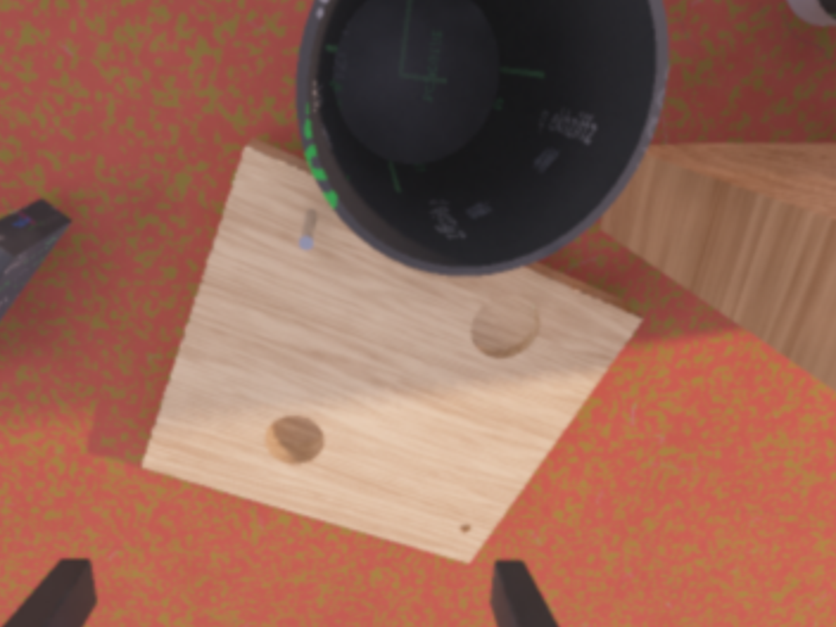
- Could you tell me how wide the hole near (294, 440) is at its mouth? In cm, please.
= 2.9
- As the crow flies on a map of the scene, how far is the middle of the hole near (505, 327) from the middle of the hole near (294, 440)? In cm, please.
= 11.2
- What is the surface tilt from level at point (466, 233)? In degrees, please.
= 90
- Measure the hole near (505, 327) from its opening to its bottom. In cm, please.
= 0.8
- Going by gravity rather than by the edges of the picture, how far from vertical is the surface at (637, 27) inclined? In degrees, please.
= 0
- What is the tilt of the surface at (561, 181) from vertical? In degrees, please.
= 0
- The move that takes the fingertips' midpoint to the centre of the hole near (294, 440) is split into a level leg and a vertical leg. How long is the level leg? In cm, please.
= 5.9
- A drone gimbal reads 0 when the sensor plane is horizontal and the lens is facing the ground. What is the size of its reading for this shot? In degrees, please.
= 25
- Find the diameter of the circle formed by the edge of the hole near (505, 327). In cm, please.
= 3.1
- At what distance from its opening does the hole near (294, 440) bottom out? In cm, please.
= 1.7
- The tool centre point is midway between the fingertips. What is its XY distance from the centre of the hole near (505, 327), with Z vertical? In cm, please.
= 8.3
